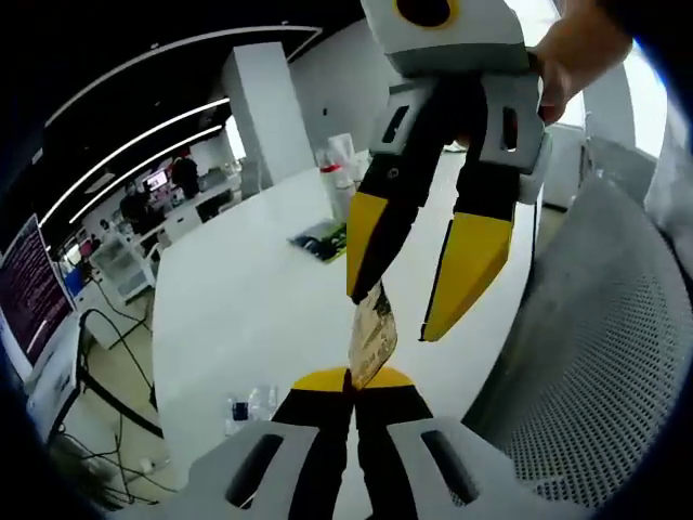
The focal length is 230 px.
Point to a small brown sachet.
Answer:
(371, 334)

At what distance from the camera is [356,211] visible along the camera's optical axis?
0.106 metres

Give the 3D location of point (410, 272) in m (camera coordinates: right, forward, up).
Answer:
(0.085, 0.314, -0.018)

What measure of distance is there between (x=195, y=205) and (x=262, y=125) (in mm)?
1338

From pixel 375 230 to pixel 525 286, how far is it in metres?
0.256

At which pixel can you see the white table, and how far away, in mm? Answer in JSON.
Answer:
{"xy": [249, 293], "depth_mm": 366}

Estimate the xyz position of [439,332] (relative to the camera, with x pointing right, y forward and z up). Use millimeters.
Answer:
(31, 73, -25)

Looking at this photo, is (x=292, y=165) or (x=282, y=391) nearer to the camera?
(x=282, y=391)

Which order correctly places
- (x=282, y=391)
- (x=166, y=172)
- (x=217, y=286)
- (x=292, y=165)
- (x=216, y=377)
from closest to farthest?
(x=282, y=391), (x=216, y=377), (x=217, y=286), (x=292, y=165), (x=166, y=172)

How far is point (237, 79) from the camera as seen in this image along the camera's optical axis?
203.6 centimetres

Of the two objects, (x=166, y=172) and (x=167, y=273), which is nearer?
(x=167, y=273)

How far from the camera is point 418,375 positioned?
0.189 metres

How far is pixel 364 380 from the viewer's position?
0.271ft

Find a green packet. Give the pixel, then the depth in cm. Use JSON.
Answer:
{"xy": [325, 238], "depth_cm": 44.9}

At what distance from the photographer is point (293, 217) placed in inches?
24.43

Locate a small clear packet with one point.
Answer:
(250, 405)

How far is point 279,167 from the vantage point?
9.040ft

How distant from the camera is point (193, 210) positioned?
1884 millimetres

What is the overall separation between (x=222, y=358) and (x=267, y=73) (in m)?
3.352

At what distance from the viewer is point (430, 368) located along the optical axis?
0.628 ft

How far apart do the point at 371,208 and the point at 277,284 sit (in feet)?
1.001

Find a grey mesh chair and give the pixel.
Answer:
(585, 358)
